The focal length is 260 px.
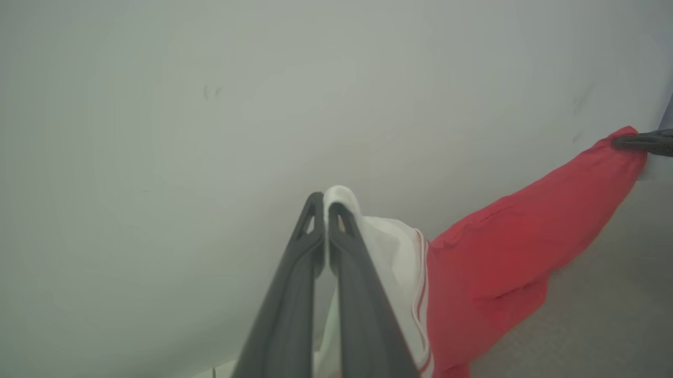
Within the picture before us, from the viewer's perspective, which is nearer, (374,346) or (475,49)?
(374,346)

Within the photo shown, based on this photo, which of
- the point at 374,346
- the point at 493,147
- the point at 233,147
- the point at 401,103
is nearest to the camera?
the point at 374,346

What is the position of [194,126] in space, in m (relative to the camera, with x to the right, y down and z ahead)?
(-0.162, -0.061, 0.290)

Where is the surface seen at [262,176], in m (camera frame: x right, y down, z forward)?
(-0.097, -0.006, 0.336)

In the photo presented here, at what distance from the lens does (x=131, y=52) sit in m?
0.25

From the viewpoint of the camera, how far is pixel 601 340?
0.23m

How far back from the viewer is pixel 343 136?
1.147 feet

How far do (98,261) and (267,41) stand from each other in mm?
346

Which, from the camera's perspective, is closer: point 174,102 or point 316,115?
point 174,102

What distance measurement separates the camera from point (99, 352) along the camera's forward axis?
0.37m

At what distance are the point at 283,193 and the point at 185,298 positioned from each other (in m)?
0.22

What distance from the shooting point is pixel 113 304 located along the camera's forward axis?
34.4 centimetres

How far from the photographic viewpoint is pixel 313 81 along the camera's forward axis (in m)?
0.31

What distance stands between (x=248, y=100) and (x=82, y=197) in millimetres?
220

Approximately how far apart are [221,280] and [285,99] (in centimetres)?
27.7

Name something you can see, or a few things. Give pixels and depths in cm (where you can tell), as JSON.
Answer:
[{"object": "pale wall", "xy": [211, 105], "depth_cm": 28.7}, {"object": "white sleeve", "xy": [388, 247]}, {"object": "garment", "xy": [500, 252]}]

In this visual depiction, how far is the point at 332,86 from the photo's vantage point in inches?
12.65

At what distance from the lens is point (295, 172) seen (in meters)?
0.35
